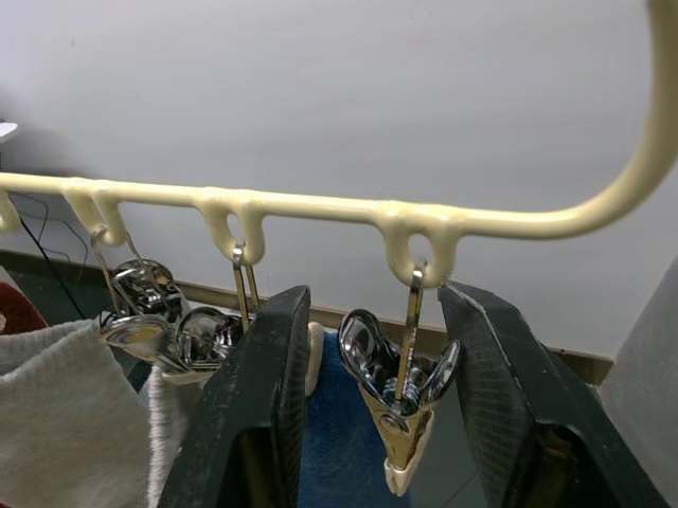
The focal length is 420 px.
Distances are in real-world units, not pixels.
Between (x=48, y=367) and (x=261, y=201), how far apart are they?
0.310 feet

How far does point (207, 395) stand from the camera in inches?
2.57

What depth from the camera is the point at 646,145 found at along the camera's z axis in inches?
3.06

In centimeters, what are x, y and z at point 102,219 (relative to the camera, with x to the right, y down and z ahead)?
(-7.9, -1.1, 13.5)

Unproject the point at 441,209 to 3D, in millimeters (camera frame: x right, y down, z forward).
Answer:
(22, -9, 90)

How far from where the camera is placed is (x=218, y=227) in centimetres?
11.0

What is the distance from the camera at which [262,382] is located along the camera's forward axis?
6.6cm

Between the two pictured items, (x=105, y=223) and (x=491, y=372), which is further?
(x=105, y=223)

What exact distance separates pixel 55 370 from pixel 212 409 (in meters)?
0.105

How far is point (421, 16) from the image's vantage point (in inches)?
24.74

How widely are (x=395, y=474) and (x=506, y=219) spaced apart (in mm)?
82

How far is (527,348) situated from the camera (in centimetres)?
7.0

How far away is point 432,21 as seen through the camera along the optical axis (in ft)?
2.060

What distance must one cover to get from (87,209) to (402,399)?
0.374 feet

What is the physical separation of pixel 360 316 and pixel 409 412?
2.7 cm

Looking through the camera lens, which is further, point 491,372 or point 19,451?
point 19,451

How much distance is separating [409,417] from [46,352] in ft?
0.378

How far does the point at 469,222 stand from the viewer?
8.9cm

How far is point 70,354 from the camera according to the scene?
0.445 feet

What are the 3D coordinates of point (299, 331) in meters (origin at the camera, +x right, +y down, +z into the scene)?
(-0.008, 0.016, 0.081)
